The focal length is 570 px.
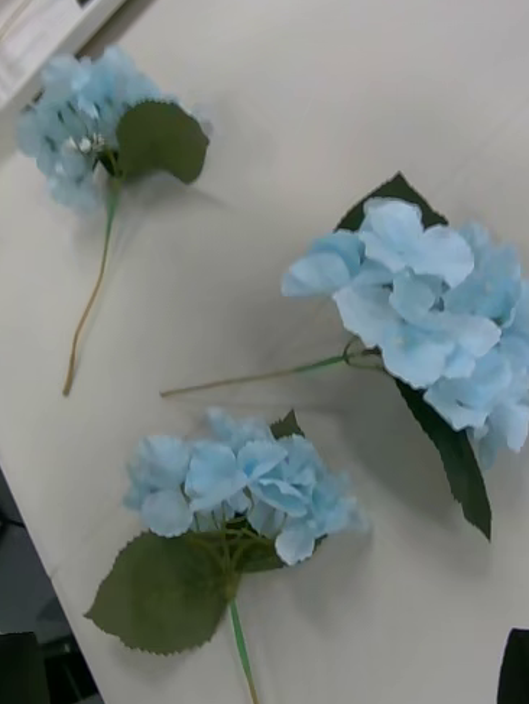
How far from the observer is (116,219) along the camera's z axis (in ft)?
1.884

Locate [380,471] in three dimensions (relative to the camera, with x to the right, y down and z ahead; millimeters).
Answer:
(76, 79, 372)

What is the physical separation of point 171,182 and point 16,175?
24.6cm

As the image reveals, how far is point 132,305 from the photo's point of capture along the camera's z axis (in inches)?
20.55

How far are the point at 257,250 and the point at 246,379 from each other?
0.376ft

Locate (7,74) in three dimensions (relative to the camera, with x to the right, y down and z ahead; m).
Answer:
(-0.341, -0.370, 0.756)

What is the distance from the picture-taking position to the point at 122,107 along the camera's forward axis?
0.518 meters

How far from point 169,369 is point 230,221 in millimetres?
142

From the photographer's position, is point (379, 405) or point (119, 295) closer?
point (379, 405)

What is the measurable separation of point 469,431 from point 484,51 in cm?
32.4

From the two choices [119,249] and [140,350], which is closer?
[140,350]

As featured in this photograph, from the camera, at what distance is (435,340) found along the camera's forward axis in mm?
283

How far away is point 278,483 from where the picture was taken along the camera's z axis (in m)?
0.315

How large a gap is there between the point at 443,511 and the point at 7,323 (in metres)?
0.467

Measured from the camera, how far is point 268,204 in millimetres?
496

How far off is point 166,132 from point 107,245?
127 millimetres

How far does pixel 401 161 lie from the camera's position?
0.452 m

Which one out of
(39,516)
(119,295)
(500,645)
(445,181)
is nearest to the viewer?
(500,645)

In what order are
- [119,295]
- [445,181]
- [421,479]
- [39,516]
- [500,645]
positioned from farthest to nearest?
[119,295] → [39,516] → [445,181] → [421,479] → [500,645]

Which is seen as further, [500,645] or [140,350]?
[140,350]

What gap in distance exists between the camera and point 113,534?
443 millimetres

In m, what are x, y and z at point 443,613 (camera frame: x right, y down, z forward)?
(0.105, 0.153, 0.328)

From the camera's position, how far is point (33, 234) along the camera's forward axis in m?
0.625
